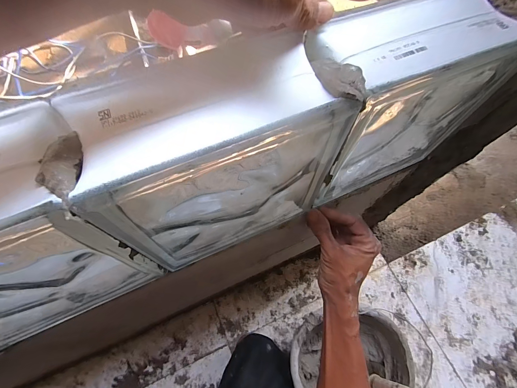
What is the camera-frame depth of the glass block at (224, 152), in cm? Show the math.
Edge pixels: (70, 198), (361, 104)
Physical size across the line of sight: about 29.1 cm
Size in the image = sqrt((361 - 70)^2 + (198 - 104)^2) = 306 px
Focal length: about 260 px
Distance from the camera = focal length * physical size / size in the image = 260 * 29.1 / 306 = 24.7 cm
